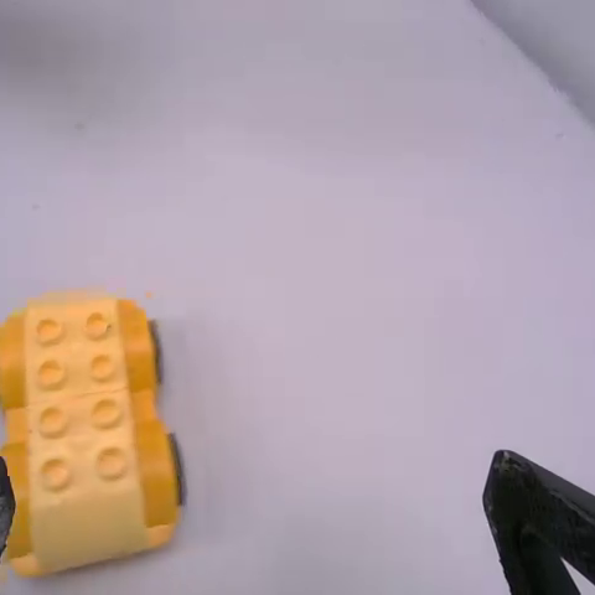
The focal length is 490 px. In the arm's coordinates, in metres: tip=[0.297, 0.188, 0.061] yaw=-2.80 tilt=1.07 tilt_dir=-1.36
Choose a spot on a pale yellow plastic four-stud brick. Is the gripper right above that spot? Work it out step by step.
Pale yellow plastic four-stud brick: pixel (89, 453)
Where the gripper would land: (193, 551)
Error right in the picture ≈ -0.037 m
Error up in the picture ≈ 0.021 m
Picture right, in the arm's axes = (cos(yaw), sin(yaw)) = (cos(-2.80), sin(-2.80)) = (-0.942, -0.335)
Picture up, in the arm's axes = (-sin(yaw), cos(yaw)) = (0.335, -0.942)
Move = error right * picture right + error up * picture up = -0.037 * (-0.942, -0.335) + 0.021 * (0.335, -0.942) = (0.042, -0.007) m
Target = tip + move = (0.297, 0.188) + (0.042, -0.007) = (0.339, 0.181) m
Distance to move = sqrt(0.042^2 + (-0.007)^2) = 0.043 m
Lined up (within 0.02 m)? 0.043 >= 0.02, so no
